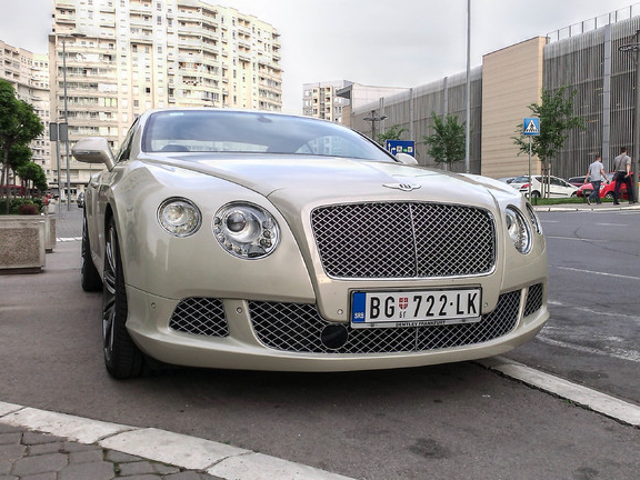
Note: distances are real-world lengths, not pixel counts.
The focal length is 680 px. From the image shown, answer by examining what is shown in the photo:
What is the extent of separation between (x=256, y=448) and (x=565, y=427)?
3.88ft

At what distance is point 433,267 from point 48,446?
1.59m

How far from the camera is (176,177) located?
293 cm

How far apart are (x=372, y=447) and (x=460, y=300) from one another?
2.47 ft

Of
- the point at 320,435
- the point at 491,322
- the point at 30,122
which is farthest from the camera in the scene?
the point at 30,122

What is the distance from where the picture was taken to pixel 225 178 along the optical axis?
290 cm

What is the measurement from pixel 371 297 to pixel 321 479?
2.57 feet

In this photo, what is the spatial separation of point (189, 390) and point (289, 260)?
2.71 ft

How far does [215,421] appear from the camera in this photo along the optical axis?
2610 millimetres

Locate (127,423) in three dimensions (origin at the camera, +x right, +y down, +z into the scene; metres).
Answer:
(-0.73, 0.70, 2.58)

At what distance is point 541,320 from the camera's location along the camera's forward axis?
326cm

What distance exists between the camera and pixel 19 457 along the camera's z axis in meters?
2.25

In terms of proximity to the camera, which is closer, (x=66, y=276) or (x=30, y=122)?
(x=66, y=276)

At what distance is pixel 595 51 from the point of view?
4457 centimetres

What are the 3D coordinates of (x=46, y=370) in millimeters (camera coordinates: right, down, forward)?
(-1346, 642, 3331)

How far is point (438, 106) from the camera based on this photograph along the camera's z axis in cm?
6343

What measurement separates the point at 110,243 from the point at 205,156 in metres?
0.66

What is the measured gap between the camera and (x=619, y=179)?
23.3m

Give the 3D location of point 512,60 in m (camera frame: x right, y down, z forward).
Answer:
(15.07, -14.03, 52.75)

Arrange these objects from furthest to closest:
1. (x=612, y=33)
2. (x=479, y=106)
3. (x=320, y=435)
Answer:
(x=479, y=106)
(x=612, y=33)
(x=320, y=435)

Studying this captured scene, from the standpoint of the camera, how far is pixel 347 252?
2.65 metres

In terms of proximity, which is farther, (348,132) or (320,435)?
(348,132)
